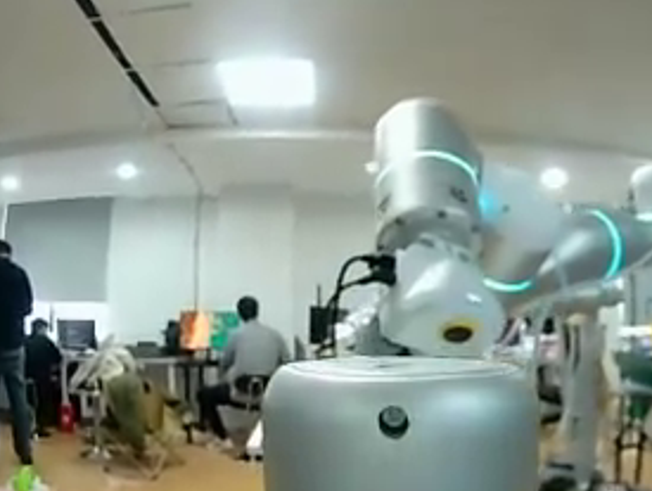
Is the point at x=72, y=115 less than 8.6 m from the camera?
Yes.
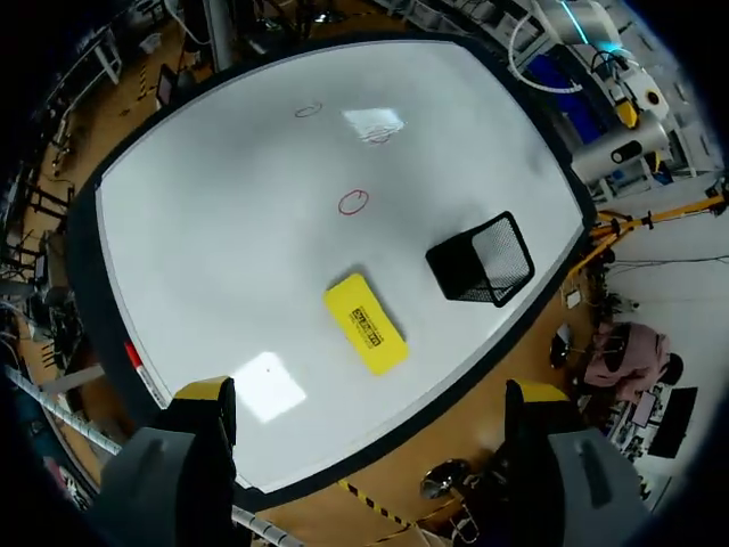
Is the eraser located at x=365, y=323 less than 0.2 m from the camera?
No.
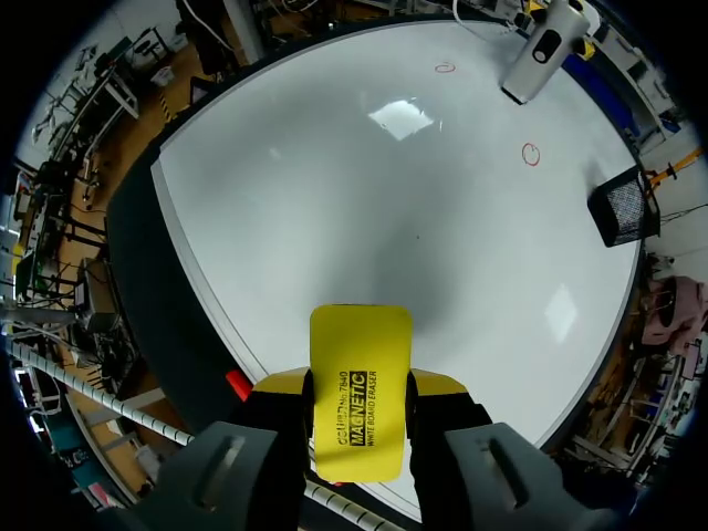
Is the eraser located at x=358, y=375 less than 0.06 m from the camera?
No.
